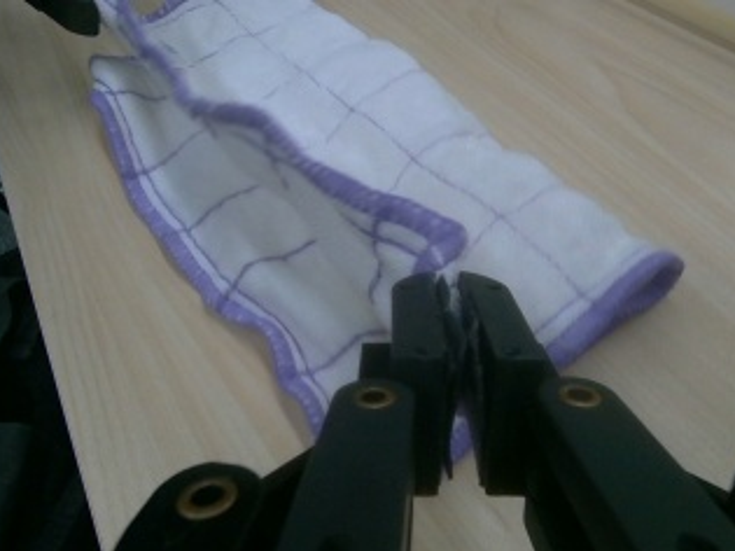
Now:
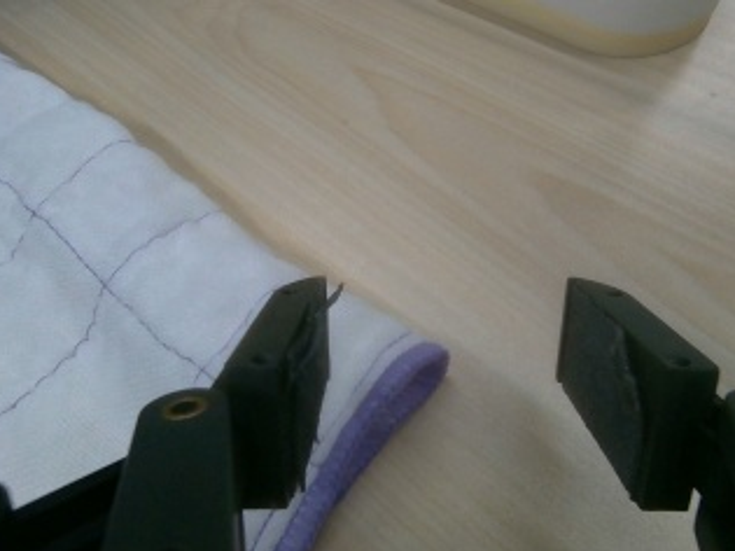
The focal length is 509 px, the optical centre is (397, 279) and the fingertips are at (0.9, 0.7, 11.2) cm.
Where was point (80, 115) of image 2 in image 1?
[384, 49]
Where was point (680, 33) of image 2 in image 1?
out of view
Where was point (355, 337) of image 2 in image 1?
[607, 244]
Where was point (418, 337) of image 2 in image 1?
[658, 247]
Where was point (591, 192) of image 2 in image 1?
out of view
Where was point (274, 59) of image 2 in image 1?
[528, 43]
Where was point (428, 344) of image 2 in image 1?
[666, 252]
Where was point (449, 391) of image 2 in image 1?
[671, 309]
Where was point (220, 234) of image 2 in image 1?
[500, 147]
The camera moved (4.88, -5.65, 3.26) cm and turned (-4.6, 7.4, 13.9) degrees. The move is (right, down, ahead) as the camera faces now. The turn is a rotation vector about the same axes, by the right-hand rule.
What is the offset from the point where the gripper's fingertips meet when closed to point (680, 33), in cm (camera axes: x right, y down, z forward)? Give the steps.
Match in image 1: out of view, so can't triangulate
Estimated depth ≈ 17.9 cm
Right of the camera ≈ 10.0 cm
Down from the camera ≈ -8.8 cm
From the fingertips = (right, down, depth) - fingertips = (10.0, -8.8, 17.9) - (0.9, 0.7, 11.2) = (9.1, -9.5, 6.7) cm
Between the fingers? no
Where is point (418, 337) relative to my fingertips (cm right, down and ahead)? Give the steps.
Match in image 1: (658, 247)
Lens distortion: small
Corrected for the turn = (658, 247) rotated by (4.6, -7.4, -13.9) degrees = (564, 157)
Shift in y = 157 - 337 = -180 px
Pixels from centre = 157 - 279 = -122 px
Depth = (focal length · move down - pixels from centre · move ahead) / shift = (509 · (-5.65) - (-122) · 3.26) / (-180) = (-2875.85 - (-397.72)) / (-180) = -2478.13 / (-180) = 13.8 cm
Right of the camera = (x - centre x) · depth / focal length = (418 - 397) · 13.8 / 509 = 0.6 cm
Down from the camera = (y - centre y) · depth / focal length = (337 - 279) · 13.8 / 509 = 1.6 cm
From the fingertips = (right, down, depth) - fingertips = (0.6, 1.6, 13.8) - (0.9, 0.7, 11.2) = (-0.3, 0.9, 2.6) cm
Between the fingers? no
